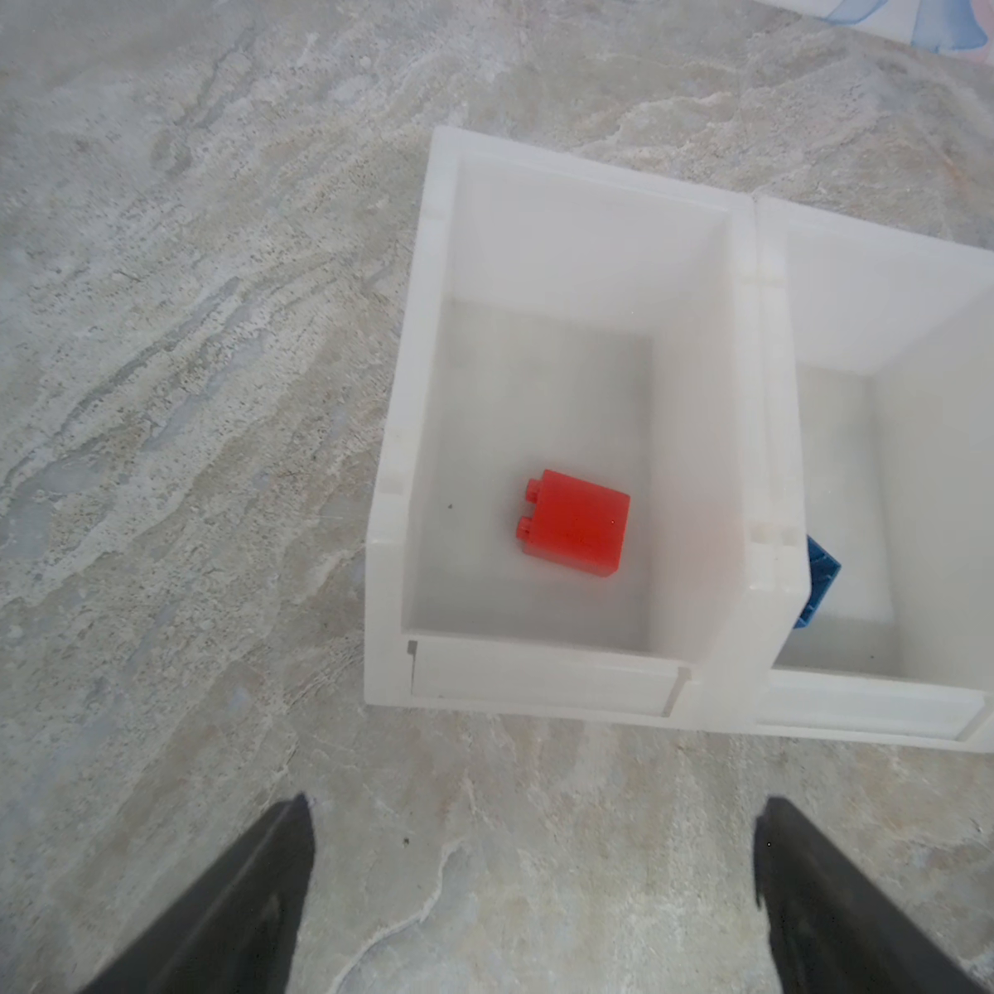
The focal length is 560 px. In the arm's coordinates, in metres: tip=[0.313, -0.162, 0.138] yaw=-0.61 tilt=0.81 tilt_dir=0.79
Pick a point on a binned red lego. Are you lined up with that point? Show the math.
Binned red lego: at (575, 529)
Going straight down, the gripper lands at: (469, 767)
Error right in the image ≈ 0.038 m
Error up in the image ≈ 0.083 m
Image right, in the arm's axes = (cos(yaw), sin(yaw)) = (cos(-0.61), sin(-0.61)) = (0.820, -0.573)
Image up, in the arm's axes = (-sin(yaw), cos(yaw)) = (0.573, 0.820)
Move = error right * image right + error up * image up = 0.038 * (0.820, -0.573) + 0.083 * (0.573, 0.820) = (0.079, 0.046) m
Target = tip + move = (0.313, -0.162) + (0.079, 0.046) = (0.392, -0.116) m
Distance to move = sqrt(0.079^2 + 0.046^2) = 0.091 m
Lined up (within 0.02 m)? 0.091 >= 0.02, so no
